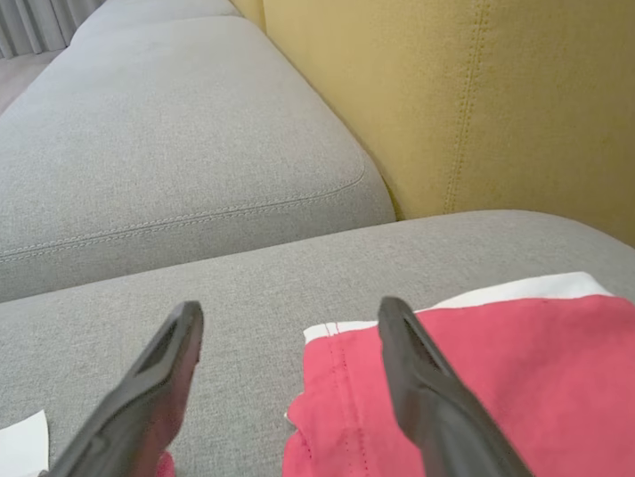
Depth-wise, of the white strip at (12, 456) and pixel (580, 235), the nearer is the white strip at (12, 456).
Comparing how far the yellow backrest at (516, 55) and pixel (124, 48) are from the camera, the nearer is the yellow backrest at (516, 55).
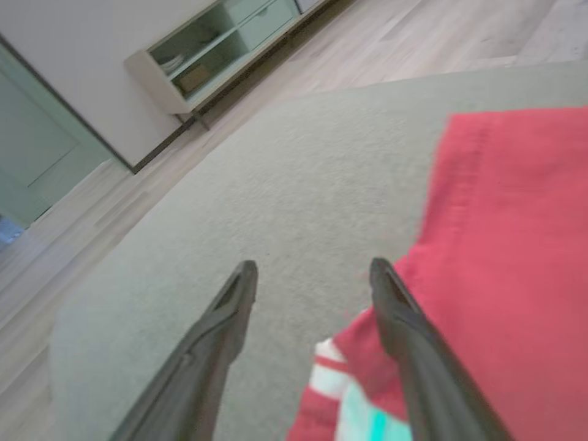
Depth-wise, of pixel (225, 234) and pixel (413, 48), the nearer is pixel (225, 234).
Comparing how far pixel (114, 307) and pixel (173, 293) are from the camera, the nearer is pixel (173, 293).
